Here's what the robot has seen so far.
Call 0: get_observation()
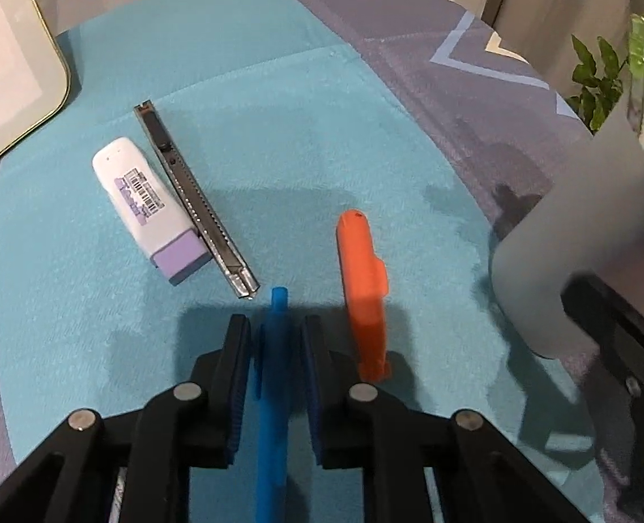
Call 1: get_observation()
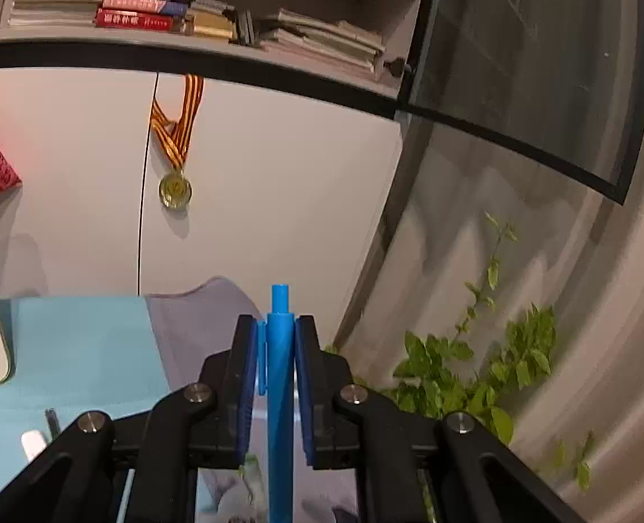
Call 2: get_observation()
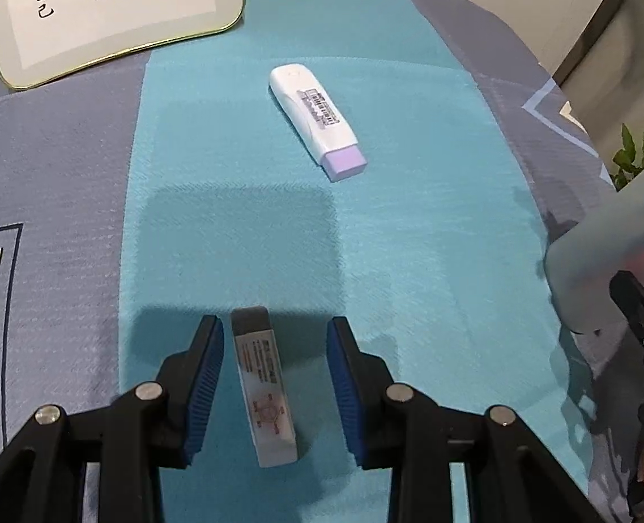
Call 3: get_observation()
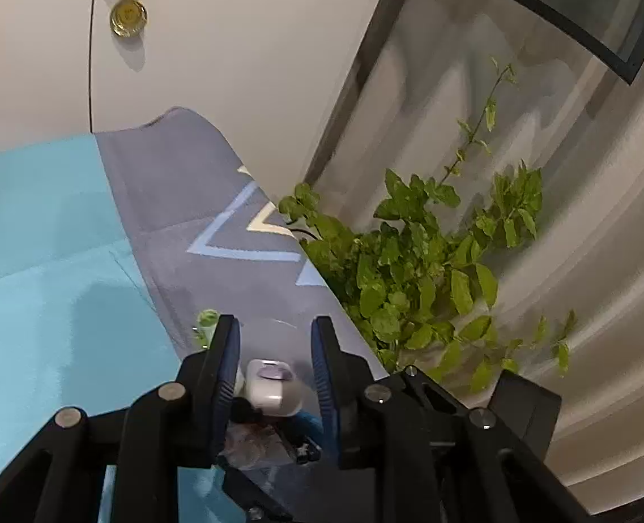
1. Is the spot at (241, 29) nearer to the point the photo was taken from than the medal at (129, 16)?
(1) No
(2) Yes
(1)
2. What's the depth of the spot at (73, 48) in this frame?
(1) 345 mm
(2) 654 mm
(1)
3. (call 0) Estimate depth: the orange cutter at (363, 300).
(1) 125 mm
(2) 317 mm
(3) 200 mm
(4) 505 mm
(1)
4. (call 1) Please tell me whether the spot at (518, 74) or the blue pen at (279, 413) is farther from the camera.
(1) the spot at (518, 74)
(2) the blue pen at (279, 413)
(1)
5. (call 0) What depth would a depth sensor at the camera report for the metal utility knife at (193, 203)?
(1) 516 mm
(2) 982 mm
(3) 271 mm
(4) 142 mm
(4)
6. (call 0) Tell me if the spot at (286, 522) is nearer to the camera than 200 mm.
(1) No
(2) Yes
(2)
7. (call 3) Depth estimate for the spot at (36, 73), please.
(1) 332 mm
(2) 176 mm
(1)
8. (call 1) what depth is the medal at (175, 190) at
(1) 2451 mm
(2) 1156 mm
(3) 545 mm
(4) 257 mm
(3)
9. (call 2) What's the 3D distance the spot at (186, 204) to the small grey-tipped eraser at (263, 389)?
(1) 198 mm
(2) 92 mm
(2)
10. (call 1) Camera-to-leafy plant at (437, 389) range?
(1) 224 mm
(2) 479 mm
(2)
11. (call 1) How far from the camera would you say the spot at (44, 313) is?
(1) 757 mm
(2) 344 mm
(2)
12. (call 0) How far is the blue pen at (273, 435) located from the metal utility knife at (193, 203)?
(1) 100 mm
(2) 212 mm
(1)
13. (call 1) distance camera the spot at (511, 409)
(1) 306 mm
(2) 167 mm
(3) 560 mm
(3)
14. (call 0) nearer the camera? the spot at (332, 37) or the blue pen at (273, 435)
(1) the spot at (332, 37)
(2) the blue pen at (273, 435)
(2)
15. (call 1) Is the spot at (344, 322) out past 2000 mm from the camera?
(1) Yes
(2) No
(2)
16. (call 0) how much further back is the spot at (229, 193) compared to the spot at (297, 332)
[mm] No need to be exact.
20 mm
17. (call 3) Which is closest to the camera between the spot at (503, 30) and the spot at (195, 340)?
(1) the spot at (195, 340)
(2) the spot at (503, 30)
(1)
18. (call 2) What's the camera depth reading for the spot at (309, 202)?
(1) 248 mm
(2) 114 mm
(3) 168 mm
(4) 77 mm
(3)
